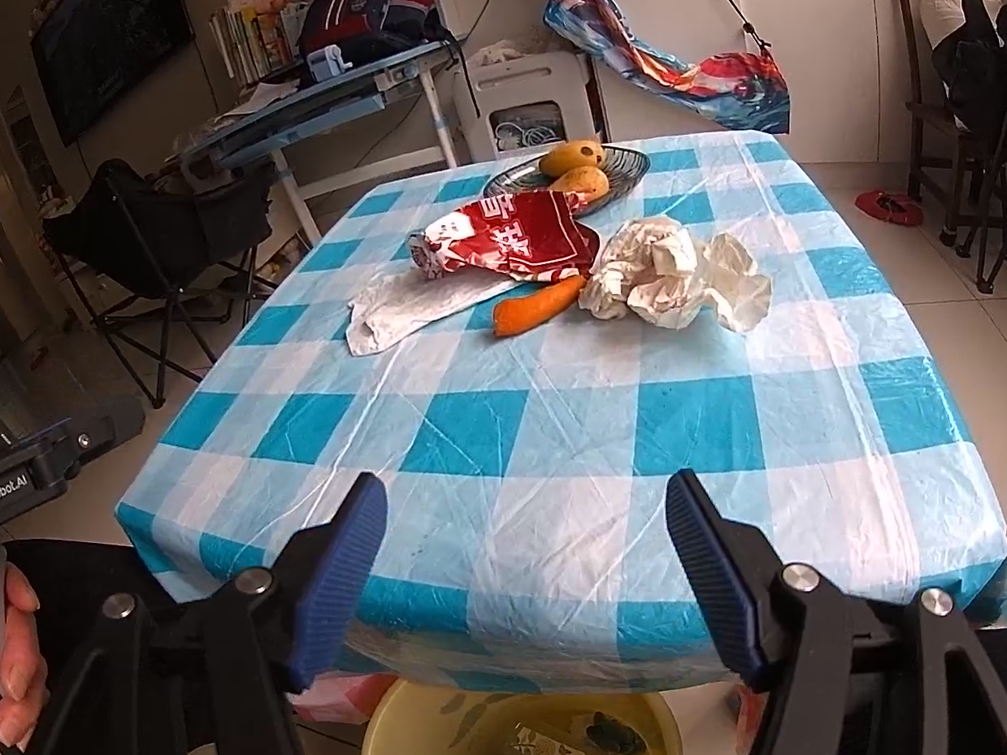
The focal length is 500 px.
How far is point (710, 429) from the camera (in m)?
0.202
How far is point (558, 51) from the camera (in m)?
1.098
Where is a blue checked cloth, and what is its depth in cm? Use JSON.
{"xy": [524, 458], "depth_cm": 21.8}
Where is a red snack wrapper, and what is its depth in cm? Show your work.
Pixel: (519, 235)
Edge pixels: (410, 236), (597, 236)
Span in the image = 597 - 410 = 187 px
Physical span ≈ 12.9 cm
Depth = focal length * physical span / span in the image = 500 * 12.9 / 187 = 34.5 cm
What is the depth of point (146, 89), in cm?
141.9
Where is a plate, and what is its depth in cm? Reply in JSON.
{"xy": [528, 176], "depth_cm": 47.9}
